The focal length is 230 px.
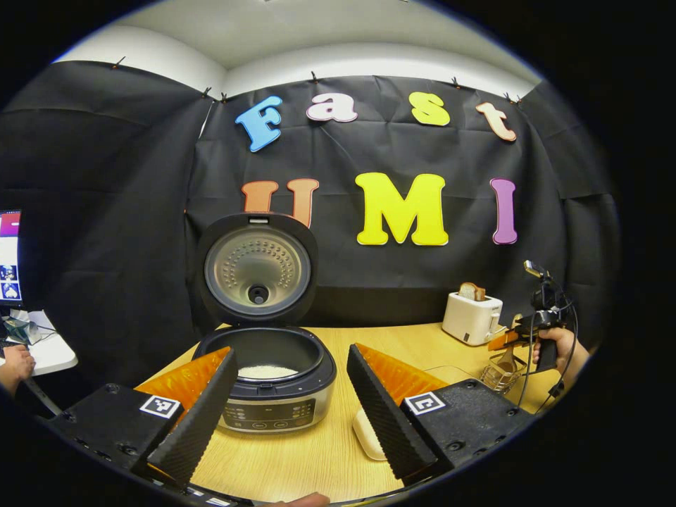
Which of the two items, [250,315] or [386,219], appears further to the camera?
[386,219]

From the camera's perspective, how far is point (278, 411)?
0.610 feet

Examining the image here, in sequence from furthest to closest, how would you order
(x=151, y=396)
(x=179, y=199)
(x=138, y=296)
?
(x=179, y=199) → (x=138, y=296) → (x=151, y=396)

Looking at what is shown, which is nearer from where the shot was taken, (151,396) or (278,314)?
(151,396)

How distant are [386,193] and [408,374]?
2.385ft

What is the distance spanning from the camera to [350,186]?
2.522ft

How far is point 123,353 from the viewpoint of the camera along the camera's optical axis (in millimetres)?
478

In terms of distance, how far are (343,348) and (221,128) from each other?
117.4 centimetres

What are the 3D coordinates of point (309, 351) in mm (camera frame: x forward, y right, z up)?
(330, -40, -181)

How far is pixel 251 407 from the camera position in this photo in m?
0.174

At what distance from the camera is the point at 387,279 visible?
75.2cm

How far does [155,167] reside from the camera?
63.1 centimetres

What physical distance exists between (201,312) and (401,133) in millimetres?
1172

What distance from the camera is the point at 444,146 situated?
2.332 feet

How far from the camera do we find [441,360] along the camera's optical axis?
48.2 cm

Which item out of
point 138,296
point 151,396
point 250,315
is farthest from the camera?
point 138,296

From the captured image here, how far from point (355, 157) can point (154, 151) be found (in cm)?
83.5

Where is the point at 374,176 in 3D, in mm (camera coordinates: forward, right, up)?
(754, 139, 308)

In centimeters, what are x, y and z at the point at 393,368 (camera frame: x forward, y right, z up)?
(11.1, 3.5, -7.3)

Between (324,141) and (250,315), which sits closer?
(250,315)

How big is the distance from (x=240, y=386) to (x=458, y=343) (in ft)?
2.088

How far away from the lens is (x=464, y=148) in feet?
2.284

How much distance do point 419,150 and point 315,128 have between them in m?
0.422
